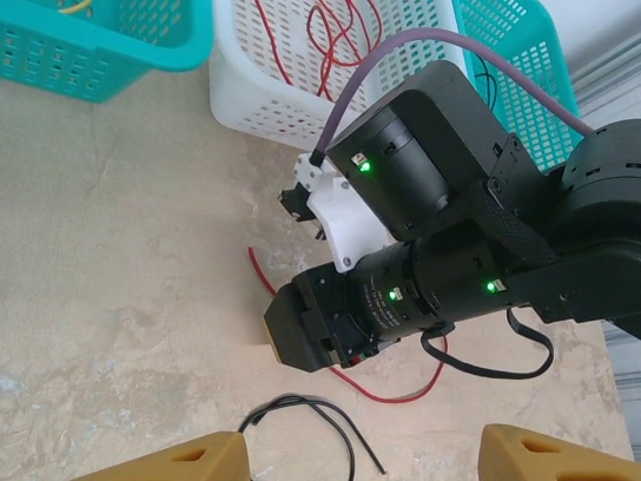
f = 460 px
<question>How far ahead of your fingertips is the white basket at (255, 100), counting only the way the gripper faces, in cm? Leave out the unit.</question>
<answer>27.3</answer>
<question>Shift the hand to face the white basket at (255, 100): how much over and up or down, in cm? Leave out the unit. Use signs: + is right and up.</question>
<answer>-7.4, 4.4</answer>
<question>How far ahead of the fingertips is the teal basket at (86, 67), measured along the gripper's pointing direction, in cm? Leave out the unit.</question>
<answer>22.5</answer>
